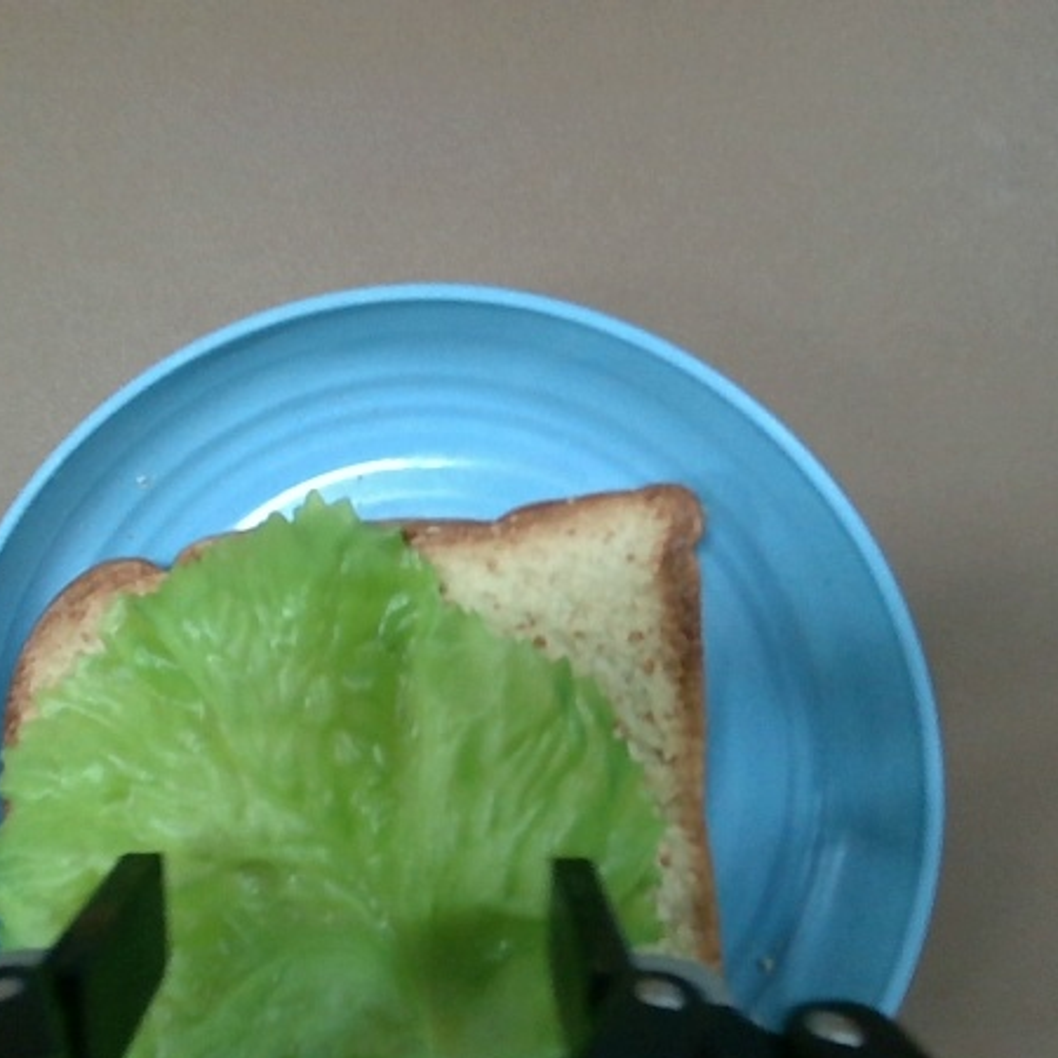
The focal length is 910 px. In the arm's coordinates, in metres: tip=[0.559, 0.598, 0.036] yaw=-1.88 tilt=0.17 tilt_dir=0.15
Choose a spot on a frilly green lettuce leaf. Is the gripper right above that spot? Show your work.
Frilly green lettuce leaf: at (325, 753)
Where the gripper would land: (367, 892)
Gap right in the picture ≈ -0.008 m
Gap up in the picture ≈ 0.026 m
Picture right, in the arm's axes = (cos(yaw), sin(yaw)) = (cos(-1.88), sin(-1.88)) = (-0.304, -0.953)
Picture up, in the arm's axes = (-sin(yaw), cos(yaw)) = (0.953, -0.304)
Move = gap right · picture right + gap up · picture up = -0.008 · (-0.304, -0.953) + 0.026 · (0.953, -0.304) = (0.027, 0.000) m
Goal = tip + move = (0.559, 0.598) + (0.027, 0.000) = (0.586, 0.598) m
Length of the move = √(0.027² + 0.000²) = 0.027 m
Lined up (within 0.02 m)? 0.027 ≥ 0.02, so no
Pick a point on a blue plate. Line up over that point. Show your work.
Blue plate: at (443, 377)
Where the gripper would land: (367, 892)
Gap right in the picture ≈ 0.014 m
Gap up in the picture ≈ 0.101 m
Picture right, in the arm's axes = (cos(yaw), sin(yaw)) = (cos(-1.88), sin(-1.88)) = (-0.304, -0.953)
Picture up, in the arm's axes = (-sin(yaw), cos(yaw)) = (0.953, -0.304)
Move = gap right · picture right + gap up · picture up = 0.014 · (-0.304, -0.953) + 0.101 · (0.953, -0.304) = (0.092, -0.044) m
Goal = tip + move = (0.559, 0.598) + (0.092, -0.044) = (0.651, 0.554) m
Length of the move = √(0.092² + (-0.044)²) = 0.102 m
Lined up to begin with (within 0.02 m)? 0.102 ≥ 0.02, so no
